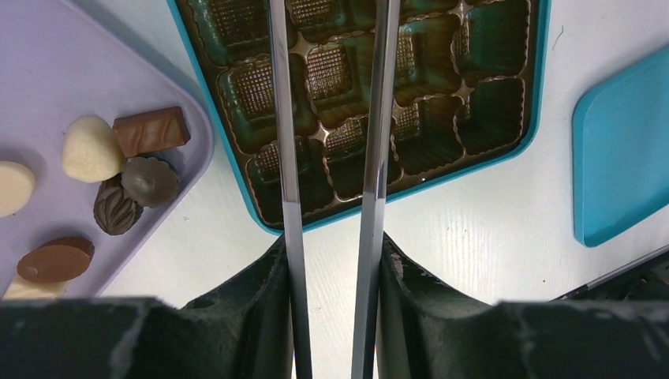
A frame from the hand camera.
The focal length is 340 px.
**In the camera view, is neither 'the gripper is left of the brown disc' nor 'the brown disc is right of the gripper' false?**
no

**Would a small rightward step of the gripper, as seen by the wrist camera, shrink its side-to-side gap to the brown disc?**
no

**To blur out the lilac tray at 75,75 for privacy, which half of the image should I blur, left or right?**
left

